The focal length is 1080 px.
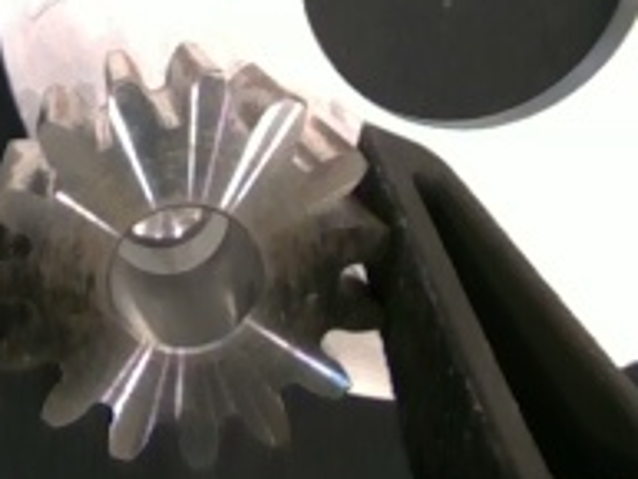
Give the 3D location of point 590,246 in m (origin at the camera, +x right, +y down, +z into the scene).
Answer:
(0.039, 0.001, 0.172)

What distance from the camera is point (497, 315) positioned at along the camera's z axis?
0.330 ft

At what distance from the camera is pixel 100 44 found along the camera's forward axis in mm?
149

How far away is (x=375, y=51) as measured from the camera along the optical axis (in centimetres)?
16.3

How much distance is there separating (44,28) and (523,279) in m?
0.08

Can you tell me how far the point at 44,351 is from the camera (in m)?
0.11

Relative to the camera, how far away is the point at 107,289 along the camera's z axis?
0.345 ft

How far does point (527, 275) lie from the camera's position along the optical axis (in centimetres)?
10.0

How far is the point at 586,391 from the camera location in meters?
0.09

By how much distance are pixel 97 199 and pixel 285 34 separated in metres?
0.06

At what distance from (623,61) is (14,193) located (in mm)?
97

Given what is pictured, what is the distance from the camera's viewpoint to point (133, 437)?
10.9cm

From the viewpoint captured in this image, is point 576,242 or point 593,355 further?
point 576,242

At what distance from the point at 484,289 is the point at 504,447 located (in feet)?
0.07

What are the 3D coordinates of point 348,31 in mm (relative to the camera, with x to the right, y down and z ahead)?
(4, -31, 162)

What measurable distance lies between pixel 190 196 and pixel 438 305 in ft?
0.08

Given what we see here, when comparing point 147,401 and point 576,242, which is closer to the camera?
point 147,401

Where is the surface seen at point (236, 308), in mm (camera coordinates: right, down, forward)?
(-9, 7, 108)

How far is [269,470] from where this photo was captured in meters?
0.18
